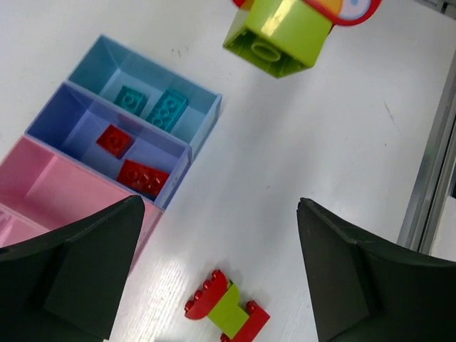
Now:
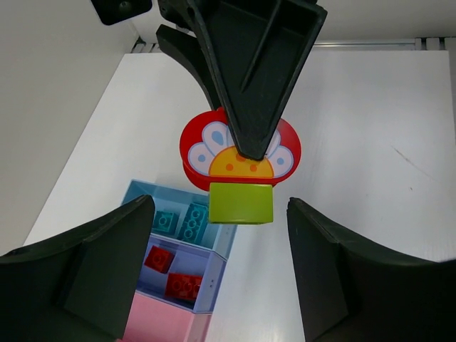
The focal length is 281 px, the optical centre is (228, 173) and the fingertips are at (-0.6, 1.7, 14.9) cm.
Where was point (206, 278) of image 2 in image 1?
[173, 175]
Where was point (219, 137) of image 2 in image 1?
out of view
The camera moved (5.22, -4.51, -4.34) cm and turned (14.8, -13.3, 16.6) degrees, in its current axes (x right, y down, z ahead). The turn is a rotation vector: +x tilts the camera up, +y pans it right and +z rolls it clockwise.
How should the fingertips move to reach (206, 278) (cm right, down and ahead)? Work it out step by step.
Same point in image 1: (173, 175)
Lens distortion: small
With the camera's turn undone = (173, 175) rotated by (-14.8, 13.3, -16.6) degrees = (251, 255)
Parallax in x = 251 − 206 = 45 px
Pixels from centre = 251 − 228 = 23 px
Depth = (focal length × move right − pixels from centre × move ahead) / parallax = (281 × 5.22 − 23 × (-4.34)) / 45 = (1466.82 − (-99.82)) / 45 = 1566.64 / 45 = 34.8 cm
Right of the camera = (x − centre x) × depth / focal length = (206 − 228) × 34.8 / 281 = -2.7 cm
Down from the camera = (y − centre y) × depth / focal length = (278 − 173) × 34.8 / 281 = 13.0 cm
Offset = (right, down, depth) − fingertips = (-2.7, 13.0, 34.8) − (-0.6, 1.7, 14.9) = (-2.1, 11.3, 19.9) cm
Between the fingers? no
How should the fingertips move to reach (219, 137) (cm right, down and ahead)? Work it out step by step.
Same point in image 1: out of view, so can't triangulate
Depth ≈ 14.4 cm
Right of the camera = (x − centre x) × depth / focal length = (219 − 228) × 14.4 / 281 = -0.5 cm
Down from the camera = (y − centre y) × depth / focal length = (137 − 173) × 14.4 / 281 = -1.8 cm
Offset = (right, down, depth) − fingertips = (-0.5, -1.8, 14.4) − (-0.6, 1.7, 14.9) = (0.1, -3.5, -0.5) cm
Between the fingers? no
